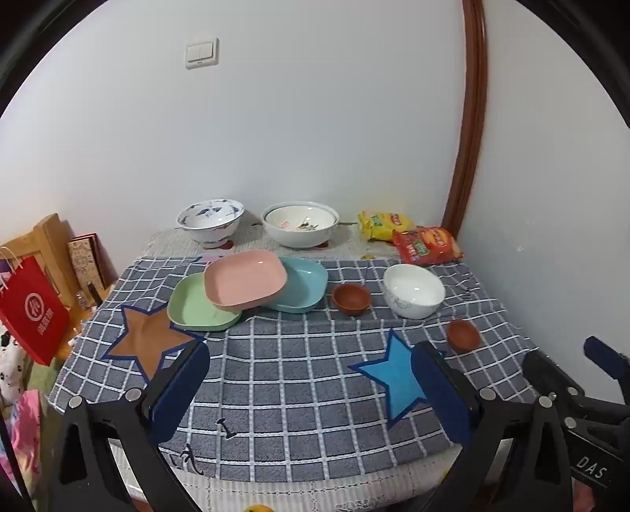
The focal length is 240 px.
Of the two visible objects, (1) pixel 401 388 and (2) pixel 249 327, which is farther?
(2) pixel 249 327

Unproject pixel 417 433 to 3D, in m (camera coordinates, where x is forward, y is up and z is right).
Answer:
(0.253, -0.214, 0.144)

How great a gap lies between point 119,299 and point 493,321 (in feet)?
2.646

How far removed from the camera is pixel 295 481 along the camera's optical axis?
0.668 ft

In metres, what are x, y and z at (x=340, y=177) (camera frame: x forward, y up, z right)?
(0.664, 0.280, 0.087)

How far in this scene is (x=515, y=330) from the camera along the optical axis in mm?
382

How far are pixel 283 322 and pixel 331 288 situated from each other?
139 millimetres

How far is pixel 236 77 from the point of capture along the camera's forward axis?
0.454 meters

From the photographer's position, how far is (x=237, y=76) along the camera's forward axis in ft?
1.484

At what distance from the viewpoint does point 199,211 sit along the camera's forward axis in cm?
62.0

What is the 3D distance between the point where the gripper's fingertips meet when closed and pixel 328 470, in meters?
0.215

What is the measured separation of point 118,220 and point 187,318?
1.795ft

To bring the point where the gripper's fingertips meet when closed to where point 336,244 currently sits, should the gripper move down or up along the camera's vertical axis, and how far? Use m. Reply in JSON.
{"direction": "up", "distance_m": 0.111}

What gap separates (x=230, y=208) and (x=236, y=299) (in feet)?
1.113

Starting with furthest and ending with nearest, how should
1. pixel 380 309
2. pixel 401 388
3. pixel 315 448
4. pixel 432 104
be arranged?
pixel 432 104 > pixel 380 309 > pixel 401 388 > pixel 315 448

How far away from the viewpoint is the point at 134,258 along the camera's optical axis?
0.702 meters

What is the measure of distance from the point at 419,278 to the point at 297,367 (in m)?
0.298

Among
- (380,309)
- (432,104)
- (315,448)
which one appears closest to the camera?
(315,448)

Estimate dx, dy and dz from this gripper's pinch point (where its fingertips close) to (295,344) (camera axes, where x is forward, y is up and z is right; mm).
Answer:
(240, -75, -25)

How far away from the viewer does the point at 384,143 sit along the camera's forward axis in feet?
2.015

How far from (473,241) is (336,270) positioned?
52.3 cm

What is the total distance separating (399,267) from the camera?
0.466 metres

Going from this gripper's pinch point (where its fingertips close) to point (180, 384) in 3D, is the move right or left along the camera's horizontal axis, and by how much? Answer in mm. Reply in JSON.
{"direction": "left", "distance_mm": 50}

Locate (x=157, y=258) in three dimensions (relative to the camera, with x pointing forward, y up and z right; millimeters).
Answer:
(527, 40, -388)

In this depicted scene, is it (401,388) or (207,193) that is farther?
(207,193)

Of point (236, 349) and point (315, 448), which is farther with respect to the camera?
point (236, 349)

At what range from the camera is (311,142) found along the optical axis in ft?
1.954
